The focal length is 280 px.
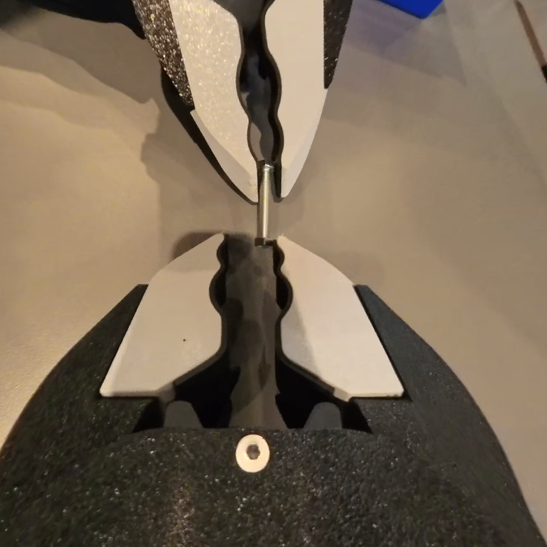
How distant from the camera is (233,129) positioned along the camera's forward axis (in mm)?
131

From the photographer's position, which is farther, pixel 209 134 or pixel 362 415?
pixel 209 134

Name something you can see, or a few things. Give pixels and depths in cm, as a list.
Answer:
- bolt (262, 240): 14.5 cm

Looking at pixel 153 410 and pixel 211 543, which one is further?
pixel 153 410

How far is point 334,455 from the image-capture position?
0.05 m

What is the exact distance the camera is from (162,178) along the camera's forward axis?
0.484 ft

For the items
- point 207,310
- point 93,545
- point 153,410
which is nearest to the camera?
point 93,545

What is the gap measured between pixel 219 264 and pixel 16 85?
0.488 feet

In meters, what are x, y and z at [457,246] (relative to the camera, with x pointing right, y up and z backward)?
(0.138, 0.022, -0.225)

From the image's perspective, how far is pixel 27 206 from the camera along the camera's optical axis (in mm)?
119

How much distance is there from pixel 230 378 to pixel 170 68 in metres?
0.14

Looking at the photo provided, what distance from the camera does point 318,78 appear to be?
12.9 cm

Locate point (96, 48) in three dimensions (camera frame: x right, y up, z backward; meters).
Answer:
(-0.105, 0.133, -0.151)

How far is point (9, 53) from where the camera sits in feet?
0.43

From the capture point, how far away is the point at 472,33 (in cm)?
33.6

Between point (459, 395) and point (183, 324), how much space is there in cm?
6.8

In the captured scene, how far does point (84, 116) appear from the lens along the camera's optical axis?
0.14 metres

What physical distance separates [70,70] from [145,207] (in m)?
0.09
